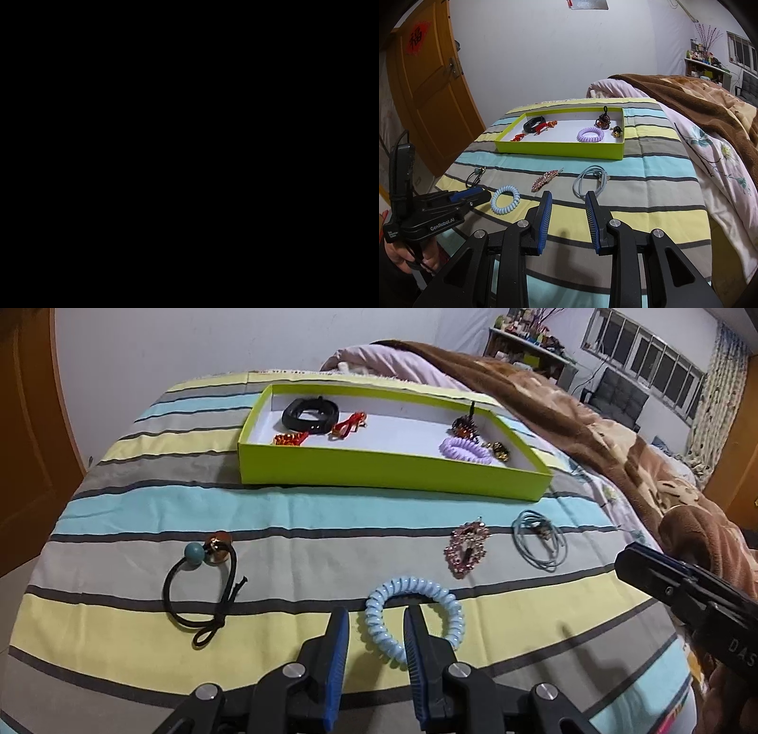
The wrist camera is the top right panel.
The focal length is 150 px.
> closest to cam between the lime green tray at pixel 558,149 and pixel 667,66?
lime green tray at pixel 558,149
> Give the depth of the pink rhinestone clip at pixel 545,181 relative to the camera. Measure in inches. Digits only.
8.8
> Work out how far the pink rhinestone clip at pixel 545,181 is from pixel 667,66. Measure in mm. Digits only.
2117
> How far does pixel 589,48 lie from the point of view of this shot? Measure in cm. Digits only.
107.3
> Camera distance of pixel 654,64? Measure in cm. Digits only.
124.5
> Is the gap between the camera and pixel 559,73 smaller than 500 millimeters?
no
